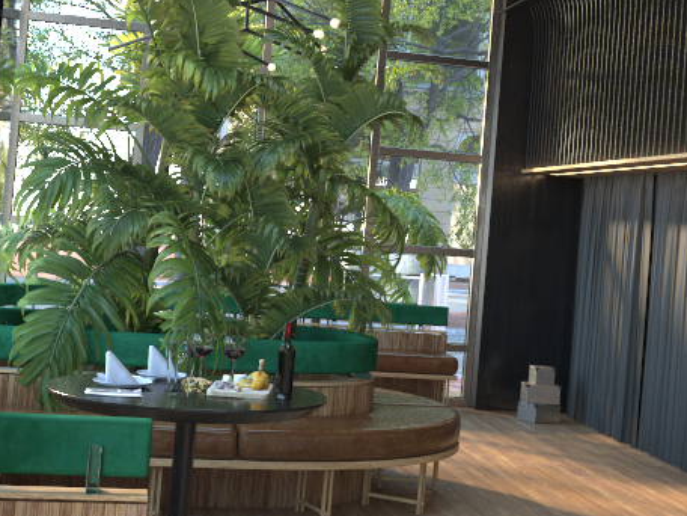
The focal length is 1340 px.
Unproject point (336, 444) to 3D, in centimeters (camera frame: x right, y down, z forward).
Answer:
(-2, 89, 649)

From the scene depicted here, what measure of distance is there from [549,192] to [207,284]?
17.2 feet

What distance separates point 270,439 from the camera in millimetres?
6384

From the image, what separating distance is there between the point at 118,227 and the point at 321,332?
5.48 feet

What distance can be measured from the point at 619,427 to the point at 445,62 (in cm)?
347

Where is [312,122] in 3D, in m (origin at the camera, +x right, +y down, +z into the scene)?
(-0.17, -0.77, 7.62)

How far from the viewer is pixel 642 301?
973 centimetres

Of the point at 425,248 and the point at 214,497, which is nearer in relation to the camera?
the point at 214,497

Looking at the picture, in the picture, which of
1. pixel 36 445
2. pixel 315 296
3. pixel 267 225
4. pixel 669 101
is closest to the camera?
pixel 36 445

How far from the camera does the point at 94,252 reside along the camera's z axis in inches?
274

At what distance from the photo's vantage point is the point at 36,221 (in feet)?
22.1

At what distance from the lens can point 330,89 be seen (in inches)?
299

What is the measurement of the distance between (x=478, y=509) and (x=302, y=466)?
1.23 metres

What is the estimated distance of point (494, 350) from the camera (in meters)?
11.3

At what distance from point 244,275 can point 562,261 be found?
4821 mm

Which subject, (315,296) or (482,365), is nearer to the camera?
(315,296)

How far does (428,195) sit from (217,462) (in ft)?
17.9

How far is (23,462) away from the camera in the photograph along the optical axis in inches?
153

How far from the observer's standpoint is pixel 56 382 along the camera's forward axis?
5.39m

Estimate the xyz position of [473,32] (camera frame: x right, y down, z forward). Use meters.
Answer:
(1.12, -1.95, 11.44)

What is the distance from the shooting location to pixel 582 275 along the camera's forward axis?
11109 millimetres

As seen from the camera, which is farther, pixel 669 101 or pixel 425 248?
pixel 425 248

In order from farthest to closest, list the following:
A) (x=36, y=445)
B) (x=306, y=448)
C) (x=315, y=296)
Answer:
(x=315, y=296), (x=306, y=448), (x=36, y=445)
